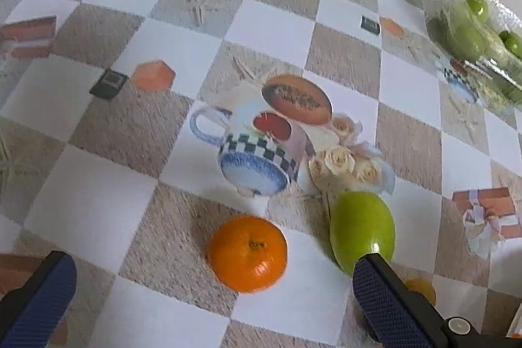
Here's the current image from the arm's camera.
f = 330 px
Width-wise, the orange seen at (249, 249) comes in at 3.8 centimetres.
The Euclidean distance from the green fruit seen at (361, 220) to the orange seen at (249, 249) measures 6.4 centimetres.
